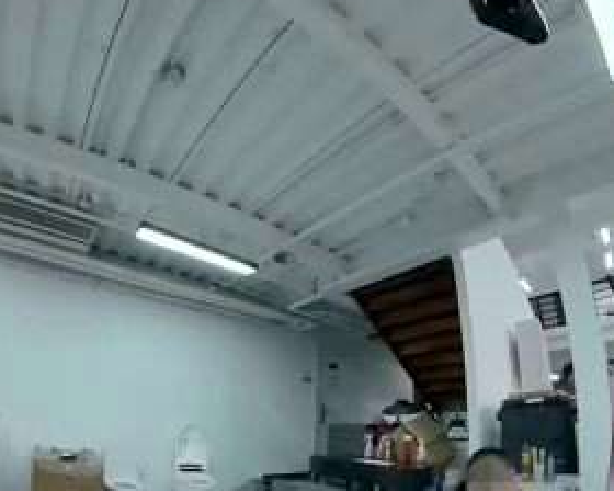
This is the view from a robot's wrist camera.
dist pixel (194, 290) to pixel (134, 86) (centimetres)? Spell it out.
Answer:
Two hundred thirty-seven centimetres
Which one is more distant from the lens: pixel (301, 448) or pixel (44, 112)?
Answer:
Pixel (301, 448)
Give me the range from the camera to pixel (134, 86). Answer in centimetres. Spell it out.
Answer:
One hundred seventy-nine centimetres
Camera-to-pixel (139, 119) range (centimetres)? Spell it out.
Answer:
Two hundred centimetres
